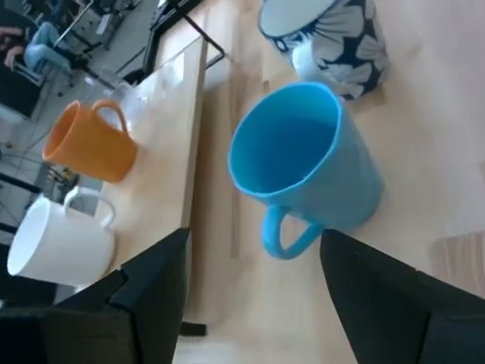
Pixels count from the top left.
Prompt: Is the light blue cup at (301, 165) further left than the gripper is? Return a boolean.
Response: false

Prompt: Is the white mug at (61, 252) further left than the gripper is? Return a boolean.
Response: true

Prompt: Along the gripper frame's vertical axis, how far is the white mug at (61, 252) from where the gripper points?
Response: 0.127 m down

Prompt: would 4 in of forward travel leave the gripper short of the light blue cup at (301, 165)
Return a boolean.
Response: true

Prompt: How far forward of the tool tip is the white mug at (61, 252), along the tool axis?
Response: approximately 0.198 m

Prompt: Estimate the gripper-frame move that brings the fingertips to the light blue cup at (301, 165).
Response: 0.055 m to the right, then 0.027 m down, then 0.181 m forward

